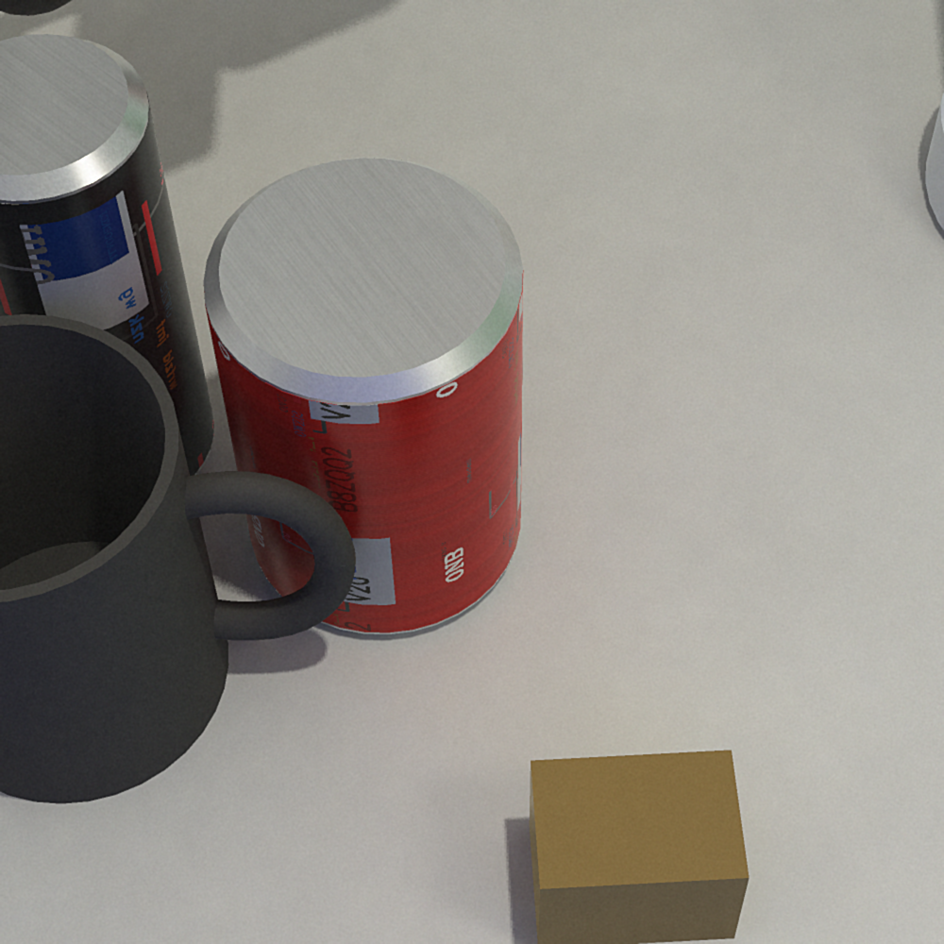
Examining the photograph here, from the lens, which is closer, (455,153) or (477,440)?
(477,440)

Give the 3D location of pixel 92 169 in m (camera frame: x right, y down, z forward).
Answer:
(-0.085, -0.068, 0.450)

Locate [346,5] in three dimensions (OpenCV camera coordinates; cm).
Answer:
(-4.2, -15.6, 67.1)

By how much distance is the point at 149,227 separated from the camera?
478 millimetres

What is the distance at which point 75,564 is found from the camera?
542 millimetres

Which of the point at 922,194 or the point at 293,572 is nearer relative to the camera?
the point at 293,572

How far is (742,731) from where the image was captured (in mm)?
515

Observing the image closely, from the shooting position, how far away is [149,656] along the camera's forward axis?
47.0cm

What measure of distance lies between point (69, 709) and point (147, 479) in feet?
0.223

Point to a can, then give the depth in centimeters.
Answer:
(94, 213), 45.8 centimeters

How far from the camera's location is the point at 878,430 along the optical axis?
568mm

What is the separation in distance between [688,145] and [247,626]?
8.95 inches

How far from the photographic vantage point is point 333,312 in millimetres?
454

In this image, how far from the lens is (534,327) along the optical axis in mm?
591

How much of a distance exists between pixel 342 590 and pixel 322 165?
0.336ft

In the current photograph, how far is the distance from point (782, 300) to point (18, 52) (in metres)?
0.240

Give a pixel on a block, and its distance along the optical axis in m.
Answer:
(636, 849), 0.458 m

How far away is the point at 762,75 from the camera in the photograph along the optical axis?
649mm

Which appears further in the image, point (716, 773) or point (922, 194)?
point (922, 194)
